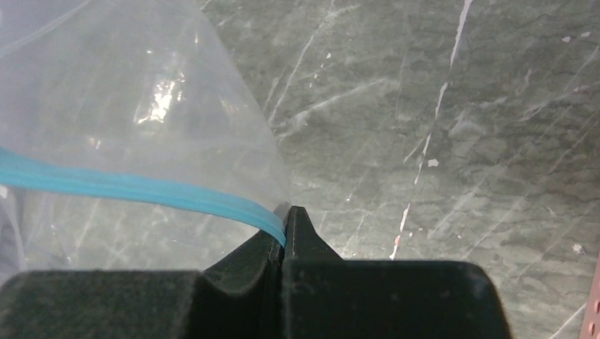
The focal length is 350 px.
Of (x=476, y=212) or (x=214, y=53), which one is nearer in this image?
(x=476, y=212)

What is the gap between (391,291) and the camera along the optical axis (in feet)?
0.105

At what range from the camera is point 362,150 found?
29.5 cm

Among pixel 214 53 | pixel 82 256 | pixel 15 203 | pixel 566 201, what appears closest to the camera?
pixel 566 201

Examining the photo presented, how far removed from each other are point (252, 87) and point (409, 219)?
0.621 ft

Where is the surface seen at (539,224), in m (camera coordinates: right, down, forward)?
(0.172, 0.040, 0.243)

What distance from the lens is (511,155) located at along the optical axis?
0.250 meters

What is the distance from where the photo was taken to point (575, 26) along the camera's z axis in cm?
23.2

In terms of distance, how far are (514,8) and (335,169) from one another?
181 mm

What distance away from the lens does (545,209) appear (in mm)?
242

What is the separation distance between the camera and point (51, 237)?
18.62 inches

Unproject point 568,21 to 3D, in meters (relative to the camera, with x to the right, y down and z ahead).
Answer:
(0.185, -0.103, 0.233)

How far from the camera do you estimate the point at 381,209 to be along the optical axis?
0.950 feet

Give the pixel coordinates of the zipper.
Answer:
(120, 185)

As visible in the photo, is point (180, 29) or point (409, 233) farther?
point (180, 29)

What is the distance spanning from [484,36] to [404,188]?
0.129 m

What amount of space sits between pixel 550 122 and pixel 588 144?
0.089 ft

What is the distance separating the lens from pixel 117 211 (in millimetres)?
418
